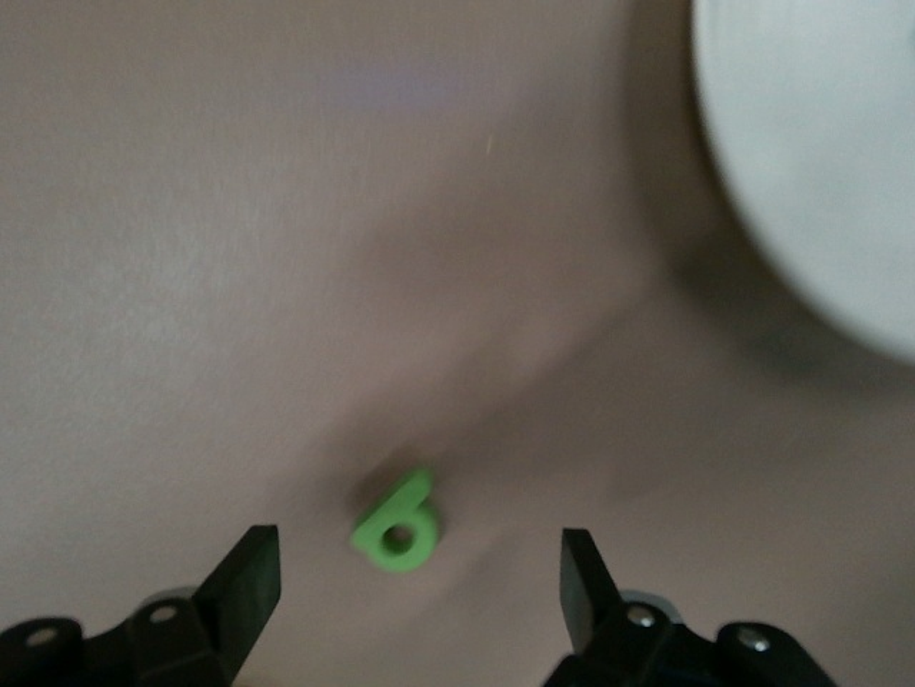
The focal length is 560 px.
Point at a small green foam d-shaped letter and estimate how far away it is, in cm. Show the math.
Pixel: (395, 533)
Opposite edges: (382, 498), (431, 551)
Size in pixels = √((431 − 382)² + (551 − 498)²) = 72 px
Physical size ≈ 2.5 cm
Depth = focal length × physical size ÷ size in pixels = 560 × 2.5 ÷ 72 = 19.4 cm
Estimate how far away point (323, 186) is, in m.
0.165
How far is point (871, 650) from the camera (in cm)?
20.5
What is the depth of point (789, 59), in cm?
15.6
